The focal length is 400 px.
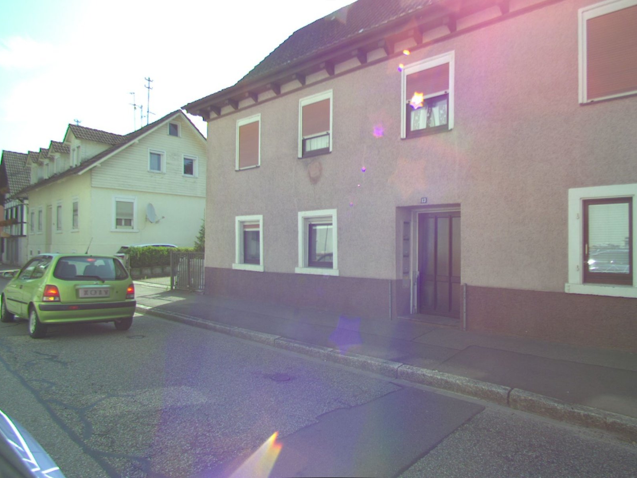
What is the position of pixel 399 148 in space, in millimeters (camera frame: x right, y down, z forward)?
(1589, -1706, 7654)

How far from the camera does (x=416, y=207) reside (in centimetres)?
800

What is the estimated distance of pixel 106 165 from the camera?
20.2 meters

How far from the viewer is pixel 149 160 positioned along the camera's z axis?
71.6 ft

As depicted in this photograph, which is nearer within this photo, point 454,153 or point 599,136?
point 599,136

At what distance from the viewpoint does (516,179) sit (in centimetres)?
625

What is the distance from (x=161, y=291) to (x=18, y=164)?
28.9 metres

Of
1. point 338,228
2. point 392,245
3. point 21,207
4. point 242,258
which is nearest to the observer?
point 392,245

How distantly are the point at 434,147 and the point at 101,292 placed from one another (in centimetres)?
635

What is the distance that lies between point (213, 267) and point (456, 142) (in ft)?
26.2

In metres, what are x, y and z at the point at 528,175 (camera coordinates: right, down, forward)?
(3.32, -0.99, 6.16)

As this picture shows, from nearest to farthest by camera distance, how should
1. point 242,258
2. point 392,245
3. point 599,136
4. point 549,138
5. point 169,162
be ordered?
point 599,136, point 549,138, point 392,245, point 242,258, point 169,162

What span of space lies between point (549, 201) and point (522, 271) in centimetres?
113

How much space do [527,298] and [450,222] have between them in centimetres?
331

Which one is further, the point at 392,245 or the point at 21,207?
the point at 21,207

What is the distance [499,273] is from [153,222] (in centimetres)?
1955

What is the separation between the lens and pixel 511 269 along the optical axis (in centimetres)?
630

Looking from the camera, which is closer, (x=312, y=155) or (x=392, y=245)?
(x=392, y=245)

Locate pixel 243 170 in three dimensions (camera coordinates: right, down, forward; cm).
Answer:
(-206, -183, 1107)

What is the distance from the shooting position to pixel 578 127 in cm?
569

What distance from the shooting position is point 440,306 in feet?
30.2

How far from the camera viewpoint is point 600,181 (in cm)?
552

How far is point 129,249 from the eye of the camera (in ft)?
59.2
